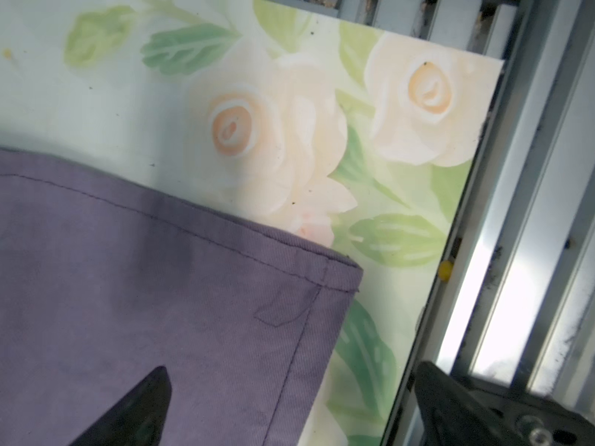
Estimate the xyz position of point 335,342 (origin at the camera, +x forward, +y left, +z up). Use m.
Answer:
(0.129, -0.020, -0.058)

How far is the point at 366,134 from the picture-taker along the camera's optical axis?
0.127 metres

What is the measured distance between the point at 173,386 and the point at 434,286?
6.07 inches

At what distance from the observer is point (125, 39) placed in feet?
0.418

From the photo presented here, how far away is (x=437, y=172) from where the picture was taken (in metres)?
0.127

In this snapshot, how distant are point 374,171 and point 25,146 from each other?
0.189 m

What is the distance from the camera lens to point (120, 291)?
135 mm

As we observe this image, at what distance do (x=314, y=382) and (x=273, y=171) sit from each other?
0.346ft

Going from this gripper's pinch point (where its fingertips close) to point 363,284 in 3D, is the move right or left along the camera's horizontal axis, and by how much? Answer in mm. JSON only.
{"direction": "right", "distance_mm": 37}

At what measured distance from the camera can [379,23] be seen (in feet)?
0.460

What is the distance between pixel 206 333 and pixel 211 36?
5.66 inches

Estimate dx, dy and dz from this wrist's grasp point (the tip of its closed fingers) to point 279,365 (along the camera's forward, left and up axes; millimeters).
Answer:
(38, 6, -18)

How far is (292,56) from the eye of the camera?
0.412 feet

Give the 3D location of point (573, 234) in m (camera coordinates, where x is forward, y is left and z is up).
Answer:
(0.128, -0.135, -0.005)

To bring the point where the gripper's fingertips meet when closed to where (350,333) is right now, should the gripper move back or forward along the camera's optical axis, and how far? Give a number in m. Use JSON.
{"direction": "forward", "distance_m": 0.040}

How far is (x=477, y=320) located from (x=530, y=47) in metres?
0.130

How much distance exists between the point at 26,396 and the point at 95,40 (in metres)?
0.193

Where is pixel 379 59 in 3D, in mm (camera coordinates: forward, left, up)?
(124, -39, 73)

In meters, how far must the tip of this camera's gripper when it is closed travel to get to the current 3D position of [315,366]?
0.042

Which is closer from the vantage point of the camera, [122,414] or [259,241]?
[122,414]

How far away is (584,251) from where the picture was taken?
0.411 feet

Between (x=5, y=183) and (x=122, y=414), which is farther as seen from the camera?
(x=5, y=183)

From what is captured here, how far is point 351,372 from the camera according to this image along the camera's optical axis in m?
0.134

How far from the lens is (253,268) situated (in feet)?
0.429

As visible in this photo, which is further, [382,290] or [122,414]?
[382,290]
